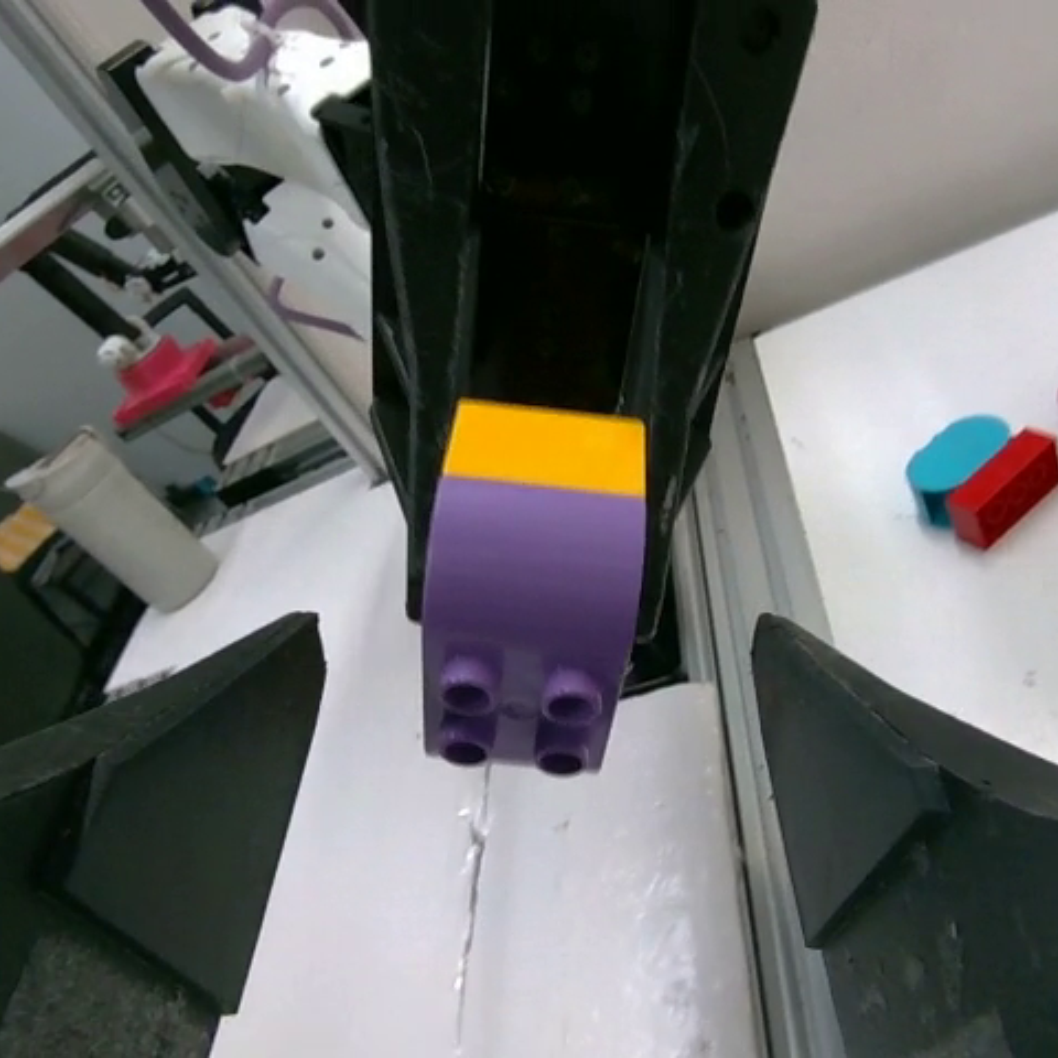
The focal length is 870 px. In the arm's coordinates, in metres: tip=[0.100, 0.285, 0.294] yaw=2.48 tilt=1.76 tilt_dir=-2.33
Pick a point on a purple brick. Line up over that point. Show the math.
Purple brick: at (527, 594)
Spot straight below the gripper: below the picture
Gap right in the picture ~ 0.010 m
Gap up in the picture ~ -0.013 m, after correcting for the viewing angle (in raw pixels, the point is above the landing spot)
Picture right, in the arm's axes = (cos(yaw), sin(yaw)) = (cos(2.48), sin(2.48)) = (-0.789, 0.614)
Picture up, in the arm's axes = (-sin(yaw), cos(yaw)) = (-0.614, -0.789)
Move = gap right * picture right + gap up * picture up = 0.010 * (-0.789, 0.614) + (-0.013) * (-0.614, -0.789) = (0.000, 0.016) m
Target = tip + move = (0.100, 0.285) + (0.000, 0.016) = (0.100, 0.301) m
Distance to move = sqrt(0.000**2 + 0.016**2) = 0.016 m
Lined up before the move (within 0.02 m)? 0.016 < 0.02, so yes
